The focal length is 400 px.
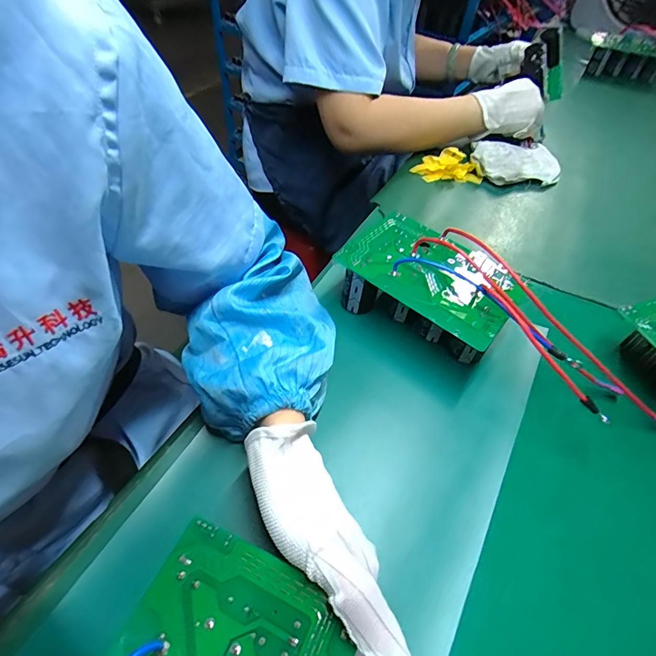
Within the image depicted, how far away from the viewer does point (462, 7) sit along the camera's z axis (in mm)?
923

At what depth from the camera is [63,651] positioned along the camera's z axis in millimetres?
226

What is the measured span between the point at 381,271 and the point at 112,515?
0.284m

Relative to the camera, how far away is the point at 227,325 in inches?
12.08

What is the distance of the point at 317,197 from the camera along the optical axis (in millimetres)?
765

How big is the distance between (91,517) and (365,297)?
32.9cm

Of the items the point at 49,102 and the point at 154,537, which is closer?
the point at 49,102

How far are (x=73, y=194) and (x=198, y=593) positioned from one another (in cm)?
20.5

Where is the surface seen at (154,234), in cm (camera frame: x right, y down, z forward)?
(-10.3, -5.5, 23.4)

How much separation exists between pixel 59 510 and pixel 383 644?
28.5cm

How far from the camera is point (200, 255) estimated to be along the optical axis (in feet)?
0.884

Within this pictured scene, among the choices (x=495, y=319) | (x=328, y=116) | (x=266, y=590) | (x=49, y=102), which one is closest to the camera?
(x=49, y=102)

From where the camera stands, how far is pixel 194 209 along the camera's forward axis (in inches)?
9.80

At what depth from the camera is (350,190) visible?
0.763 m

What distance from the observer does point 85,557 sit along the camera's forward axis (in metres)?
0.258

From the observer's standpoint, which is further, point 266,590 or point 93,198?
point 266,590

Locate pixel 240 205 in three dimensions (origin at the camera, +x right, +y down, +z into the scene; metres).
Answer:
(-0.068, -0.095, 0.306)

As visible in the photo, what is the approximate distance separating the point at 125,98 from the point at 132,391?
0.287 meters

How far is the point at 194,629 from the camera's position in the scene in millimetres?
193

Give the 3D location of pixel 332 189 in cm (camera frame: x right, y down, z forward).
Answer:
(0.9, -26.8, 76.5)

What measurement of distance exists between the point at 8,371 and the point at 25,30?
15.1 centimetres

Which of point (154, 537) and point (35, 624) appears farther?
point (154, 537)

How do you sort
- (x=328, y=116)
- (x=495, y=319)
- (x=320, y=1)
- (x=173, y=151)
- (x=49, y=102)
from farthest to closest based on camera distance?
1. (x=328, y=116)
2. (x=320, y=1)
3. (x=495, y=319)
4. (x=173, y=151)
5. (x=49, y=102)
